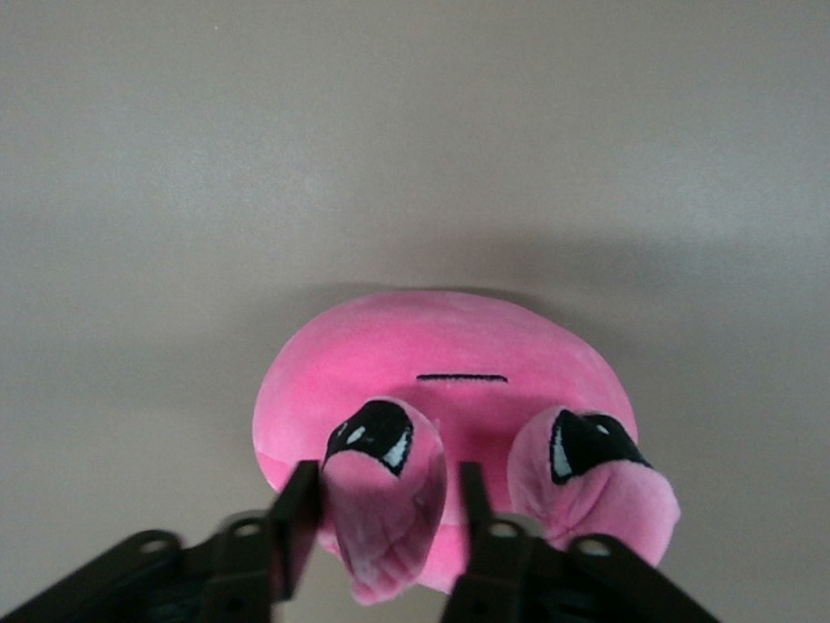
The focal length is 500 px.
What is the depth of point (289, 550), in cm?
12.8
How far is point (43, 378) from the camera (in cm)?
32.0
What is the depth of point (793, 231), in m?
0.31
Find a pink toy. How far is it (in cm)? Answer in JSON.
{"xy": [398, 386], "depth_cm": 19.1}
